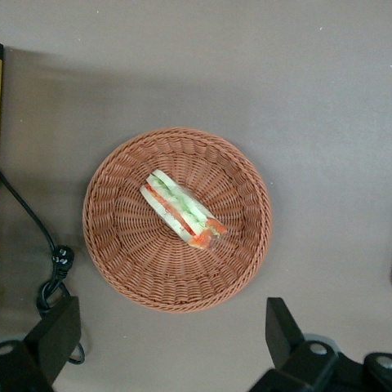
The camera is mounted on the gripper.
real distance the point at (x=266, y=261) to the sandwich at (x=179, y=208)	20.2 centimeters
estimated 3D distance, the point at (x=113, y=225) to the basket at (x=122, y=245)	3.8 centimeters
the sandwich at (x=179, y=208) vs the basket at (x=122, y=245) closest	The sandwich
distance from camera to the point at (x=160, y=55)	51.7 centimeters
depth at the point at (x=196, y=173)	52.1 centimeters
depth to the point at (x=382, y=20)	49.9 centimeters
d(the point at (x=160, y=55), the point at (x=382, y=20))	35.7 centimeters
